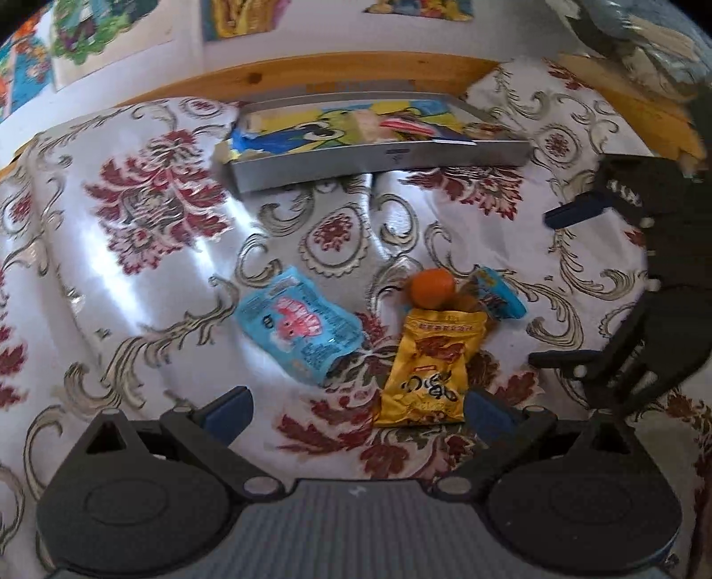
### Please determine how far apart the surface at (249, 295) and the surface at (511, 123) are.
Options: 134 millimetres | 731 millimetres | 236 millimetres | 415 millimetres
415 millimetres

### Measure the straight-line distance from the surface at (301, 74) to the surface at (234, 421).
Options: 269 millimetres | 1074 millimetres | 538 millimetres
538 millimetres

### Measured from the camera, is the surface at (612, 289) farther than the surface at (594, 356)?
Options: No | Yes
Yes

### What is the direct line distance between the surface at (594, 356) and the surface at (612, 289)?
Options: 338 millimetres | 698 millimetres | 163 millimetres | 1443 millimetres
163 millimetres

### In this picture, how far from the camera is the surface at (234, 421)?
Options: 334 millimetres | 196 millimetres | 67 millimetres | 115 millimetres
115 millimetres

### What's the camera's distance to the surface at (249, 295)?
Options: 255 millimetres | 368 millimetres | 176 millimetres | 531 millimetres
255 millimetres

